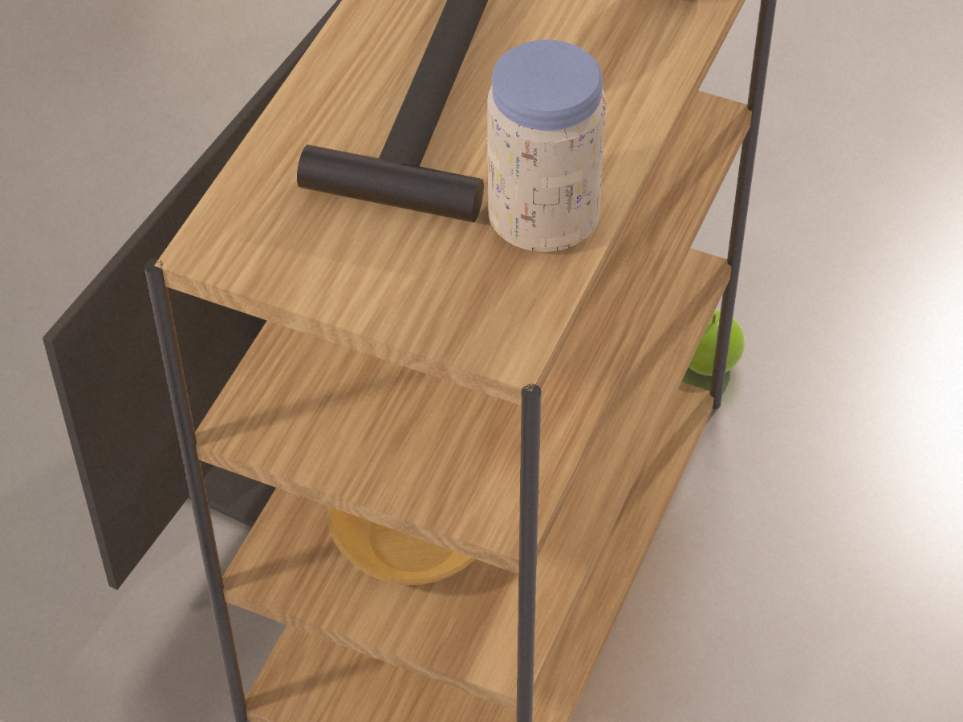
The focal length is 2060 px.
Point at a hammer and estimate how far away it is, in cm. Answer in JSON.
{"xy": [409, 136], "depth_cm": 125.4}
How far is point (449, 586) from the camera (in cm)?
149.3
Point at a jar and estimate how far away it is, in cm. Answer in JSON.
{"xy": [545, 145], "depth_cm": 115.1}
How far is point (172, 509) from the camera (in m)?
1.665
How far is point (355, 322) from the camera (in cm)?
119.4
